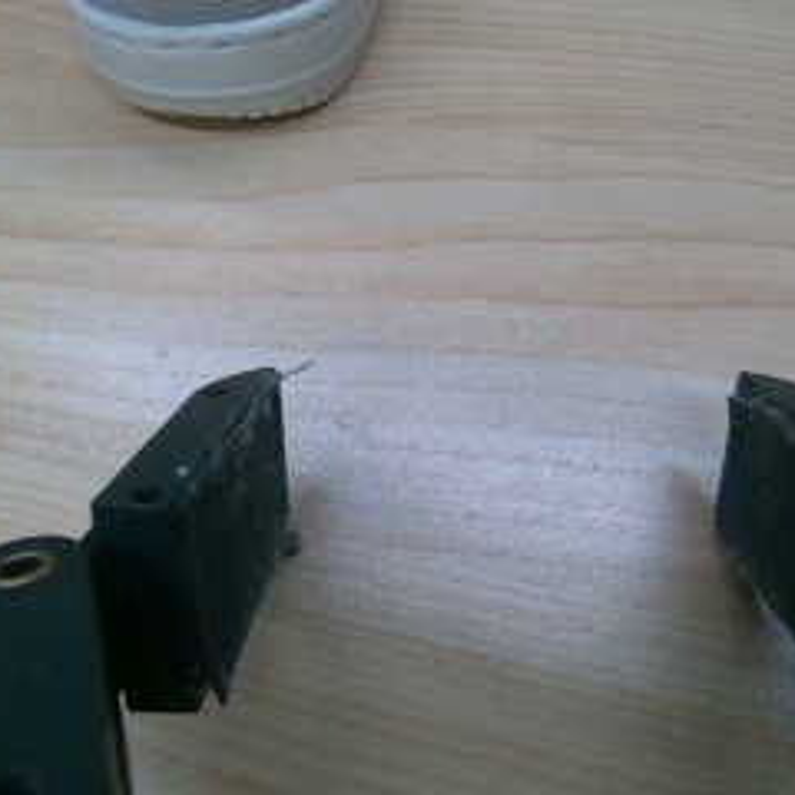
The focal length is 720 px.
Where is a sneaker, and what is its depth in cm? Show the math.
Location: (220, 57)
Endpoints: (91, 59), (359, 59)
Apparent size = 359 − 91 = 268 px
True size ≈ 5.1 cm
Distance from the camera = focal length × true size ÷ apparent size = 720 × 5.1 ÷ 268 = 13.7 cm
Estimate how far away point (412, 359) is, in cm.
11.9
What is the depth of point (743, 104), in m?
0.15
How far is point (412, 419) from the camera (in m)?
0.11
